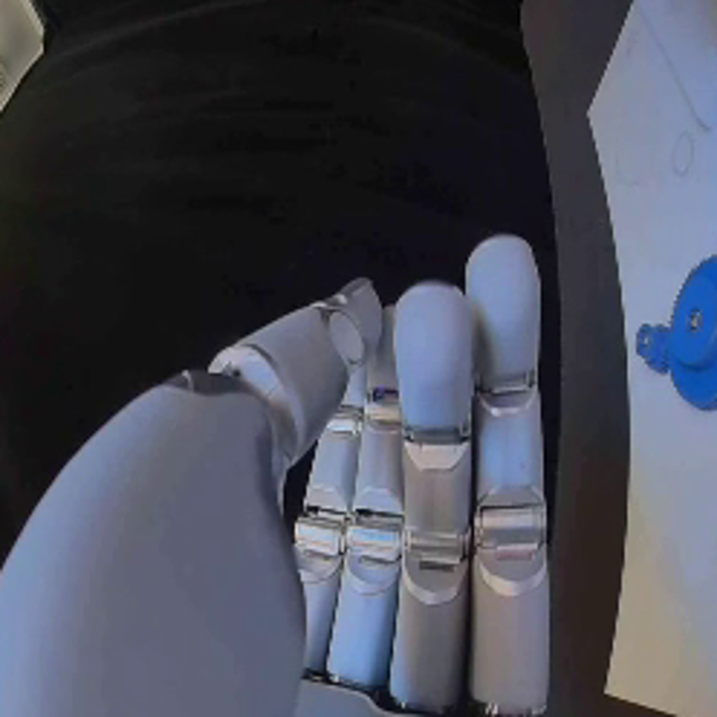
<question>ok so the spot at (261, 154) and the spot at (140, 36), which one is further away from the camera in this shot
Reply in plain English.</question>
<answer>That would be the spot at (140, 36).</answer>
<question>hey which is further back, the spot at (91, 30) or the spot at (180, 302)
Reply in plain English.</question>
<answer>That's the spot at (91, 30).</answer>
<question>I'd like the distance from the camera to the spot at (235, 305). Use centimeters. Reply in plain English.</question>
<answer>About 54.6 cm.</answer>
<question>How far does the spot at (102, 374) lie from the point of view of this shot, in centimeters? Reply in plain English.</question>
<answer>It's 50.2 cm away.</answer>
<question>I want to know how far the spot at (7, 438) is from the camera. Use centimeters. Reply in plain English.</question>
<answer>Around 45.2 cm.</answer>
